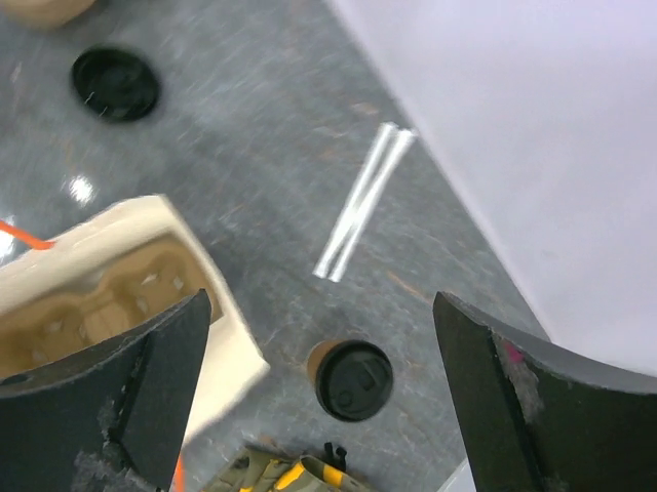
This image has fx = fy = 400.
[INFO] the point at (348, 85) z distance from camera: 560 millimetres
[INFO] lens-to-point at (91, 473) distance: 75 millimetres
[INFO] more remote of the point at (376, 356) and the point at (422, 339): the point at (422, 339)
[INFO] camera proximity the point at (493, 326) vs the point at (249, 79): the point at (493, 326)
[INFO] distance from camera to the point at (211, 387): 237 millimetres
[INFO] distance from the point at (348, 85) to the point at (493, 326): 517 millimetres
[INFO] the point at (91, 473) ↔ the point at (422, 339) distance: 538 millimetres
